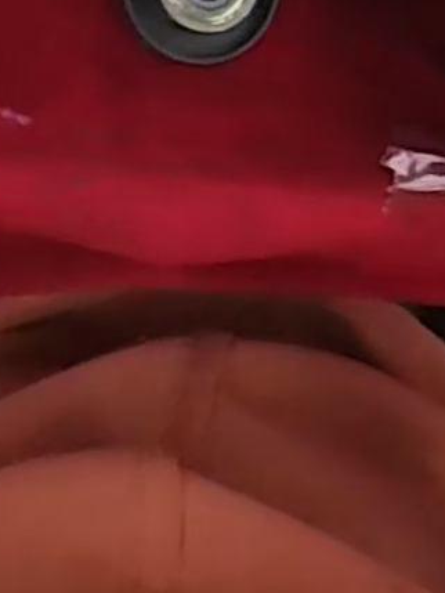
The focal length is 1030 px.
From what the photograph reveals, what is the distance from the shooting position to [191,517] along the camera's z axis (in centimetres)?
26.5

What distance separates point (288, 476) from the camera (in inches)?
12.78

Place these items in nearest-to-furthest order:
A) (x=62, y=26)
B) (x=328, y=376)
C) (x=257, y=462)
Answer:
(x=62, y=26)
(x=257, y=462)
(x=328, y=376)

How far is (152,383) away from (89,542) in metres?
0.075

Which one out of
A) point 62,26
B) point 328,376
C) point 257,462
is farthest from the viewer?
point 328,376

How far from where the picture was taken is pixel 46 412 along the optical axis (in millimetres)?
302

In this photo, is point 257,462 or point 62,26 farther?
point 257,462

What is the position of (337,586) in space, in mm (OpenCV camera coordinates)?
(27, 70, 260)

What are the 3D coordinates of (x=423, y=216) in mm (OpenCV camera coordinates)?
(50, -21, 269)

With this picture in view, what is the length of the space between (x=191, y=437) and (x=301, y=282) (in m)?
0.062

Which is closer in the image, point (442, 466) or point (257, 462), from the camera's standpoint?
point (257, 462)

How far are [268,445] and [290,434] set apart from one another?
0.037ft

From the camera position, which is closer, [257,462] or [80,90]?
[80,90]

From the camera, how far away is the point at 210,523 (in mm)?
266

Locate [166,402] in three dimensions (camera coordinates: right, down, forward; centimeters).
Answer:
(-1.7, 3.2, 31.8)

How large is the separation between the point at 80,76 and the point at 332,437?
17.1 centimetres

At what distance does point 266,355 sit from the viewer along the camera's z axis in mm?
351

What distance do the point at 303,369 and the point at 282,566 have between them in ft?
0.346

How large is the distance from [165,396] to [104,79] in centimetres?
12.7

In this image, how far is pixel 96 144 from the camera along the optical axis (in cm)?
22.7

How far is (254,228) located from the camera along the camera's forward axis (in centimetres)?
26.9

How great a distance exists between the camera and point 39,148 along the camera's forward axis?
224 mm

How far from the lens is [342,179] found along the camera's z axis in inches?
9.53
